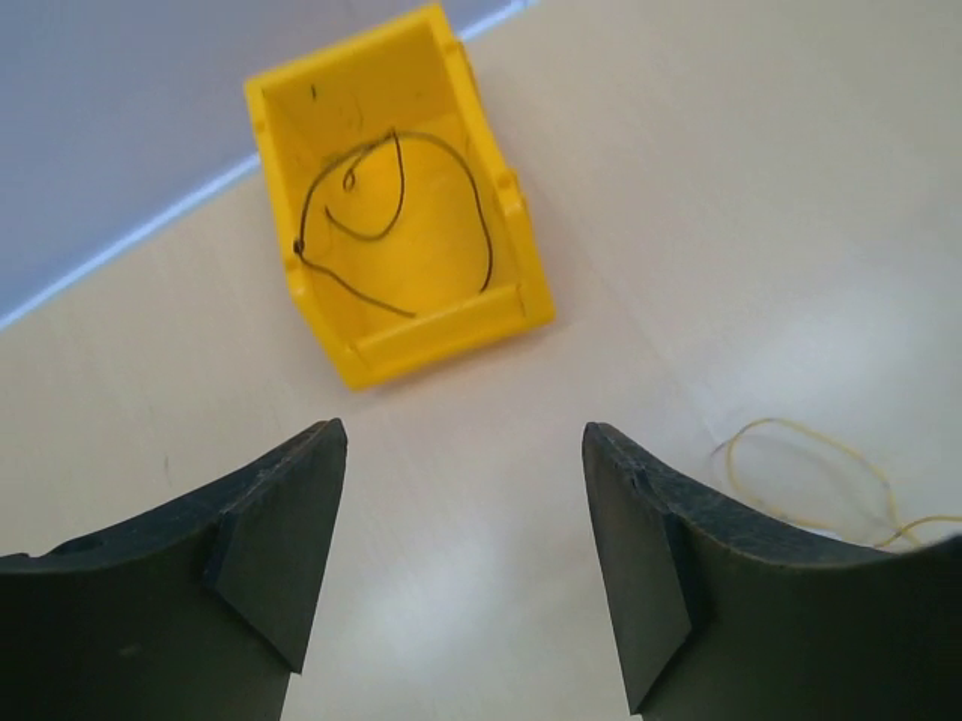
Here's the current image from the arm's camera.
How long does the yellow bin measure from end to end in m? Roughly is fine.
0.18 meters.

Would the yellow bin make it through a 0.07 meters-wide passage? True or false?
False.

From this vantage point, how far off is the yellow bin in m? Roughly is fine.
0.36 meters.

